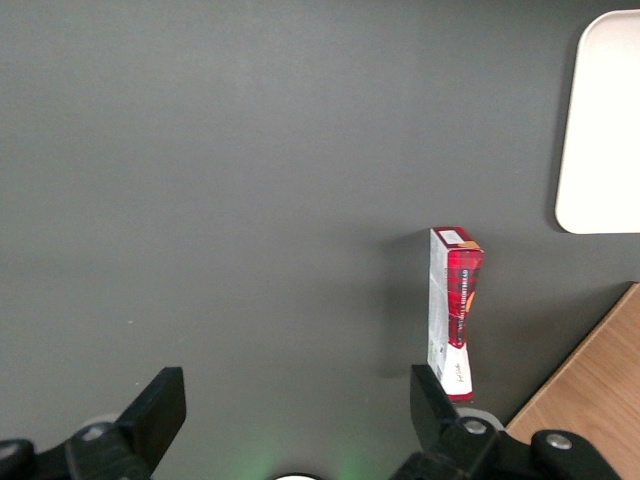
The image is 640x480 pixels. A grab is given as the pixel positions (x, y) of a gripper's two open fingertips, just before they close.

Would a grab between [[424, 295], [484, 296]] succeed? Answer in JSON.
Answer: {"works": true}

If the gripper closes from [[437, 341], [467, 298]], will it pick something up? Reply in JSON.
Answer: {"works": false, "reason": "finger_hits_object"}

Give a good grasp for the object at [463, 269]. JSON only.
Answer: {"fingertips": [[424, 316], [478, 324]]}

